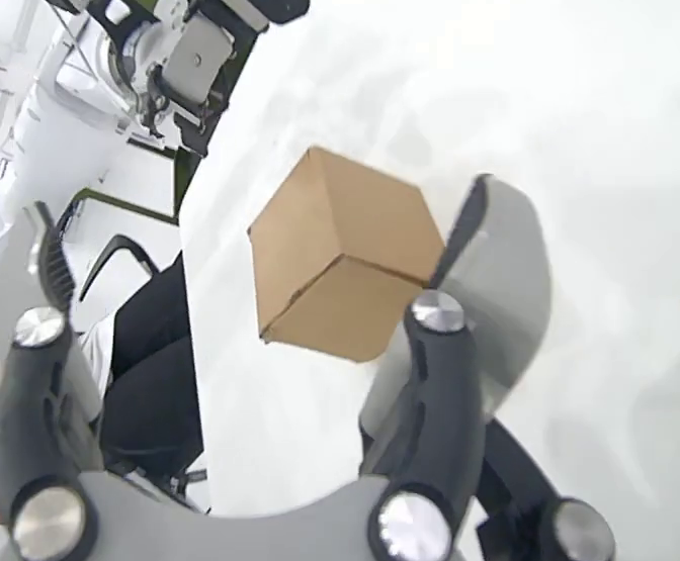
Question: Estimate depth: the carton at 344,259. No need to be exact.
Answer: 23cm

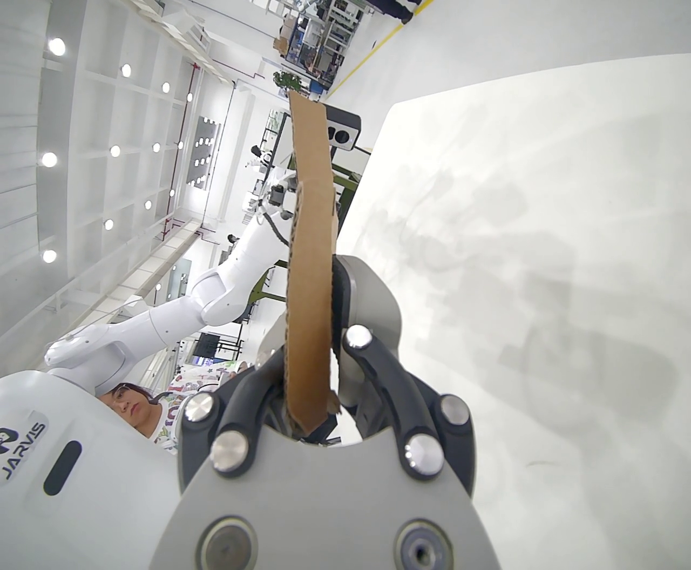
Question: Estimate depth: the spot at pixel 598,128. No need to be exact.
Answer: 19cm

